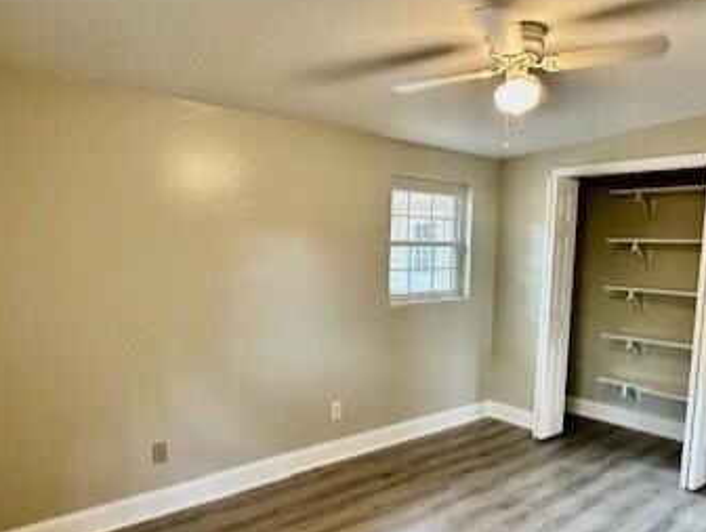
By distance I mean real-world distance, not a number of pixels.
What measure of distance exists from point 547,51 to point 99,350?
2434 millimetres

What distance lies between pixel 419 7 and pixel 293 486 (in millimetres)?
2666

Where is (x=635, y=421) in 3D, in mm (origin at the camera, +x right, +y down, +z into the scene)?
(2280, 1265, 4735)

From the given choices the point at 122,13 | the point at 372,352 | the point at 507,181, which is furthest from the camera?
the point at 507,181

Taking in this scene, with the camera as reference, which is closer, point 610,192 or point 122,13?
point 122,13

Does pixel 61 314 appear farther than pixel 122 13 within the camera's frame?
Yes

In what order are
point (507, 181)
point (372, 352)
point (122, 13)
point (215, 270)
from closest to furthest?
1. point (122, 13)
2. point (215, 270)
3. point (372, 352)
4. point (507, 181)

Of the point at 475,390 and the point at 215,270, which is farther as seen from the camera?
the point at 475,390

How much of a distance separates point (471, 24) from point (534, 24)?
231mm

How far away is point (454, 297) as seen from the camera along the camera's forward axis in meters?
4.71

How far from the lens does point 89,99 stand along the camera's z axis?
283 centimetres

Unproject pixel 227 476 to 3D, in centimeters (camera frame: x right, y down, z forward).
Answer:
(-72, 122, 338)

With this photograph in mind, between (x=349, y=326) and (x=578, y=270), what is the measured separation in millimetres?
2271

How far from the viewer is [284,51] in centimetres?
258

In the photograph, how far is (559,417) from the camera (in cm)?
457

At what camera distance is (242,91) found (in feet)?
10.0

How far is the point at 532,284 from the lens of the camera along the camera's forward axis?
471 centimetres

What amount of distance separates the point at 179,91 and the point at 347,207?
1.30 m

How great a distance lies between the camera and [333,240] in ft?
12.5

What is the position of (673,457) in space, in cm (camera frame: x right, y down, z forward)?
(225, 135, 411)

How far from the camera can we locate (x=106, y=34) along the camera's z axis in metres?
2.35

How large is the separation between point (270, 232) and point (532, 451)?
2.42m

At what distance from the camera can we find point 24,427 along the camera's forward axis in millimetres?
2683
